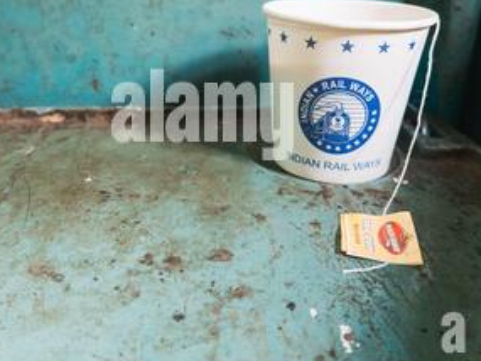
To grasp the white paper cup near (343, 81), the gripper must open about three inches.
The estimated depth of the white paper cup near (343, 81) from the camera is nine inches.
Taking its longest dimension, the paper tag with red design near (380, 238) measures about one inch.
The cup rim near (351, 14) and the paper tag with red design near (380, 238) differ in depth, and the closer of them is the paper tag with red design.
